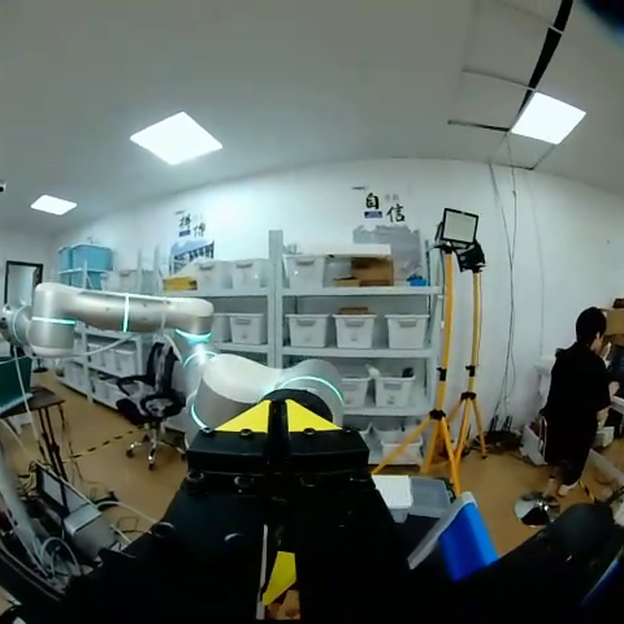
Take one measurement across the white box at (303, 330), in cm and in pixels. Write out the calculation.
True size ≈ 25.1 cm
Endpoints: (290, 330), (326, 330)
Size in pixels = 326 - 290 = 36 px
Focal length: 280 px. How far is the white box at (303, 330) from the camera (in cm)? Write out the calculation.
Distance = focal length · true size / size in pixels = 280 · 25.1 / 36 = 195.2 cm
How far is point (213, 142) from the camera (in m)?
1.97
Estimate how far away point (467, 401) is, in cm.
151.0
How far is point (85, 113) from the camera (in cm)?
127.0
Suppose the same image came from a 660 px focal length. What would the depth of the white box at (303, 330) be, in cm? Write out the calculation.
Distance = focal length · true size / size in pixels = 660 · 25.1 / 36 = 460.2 cm
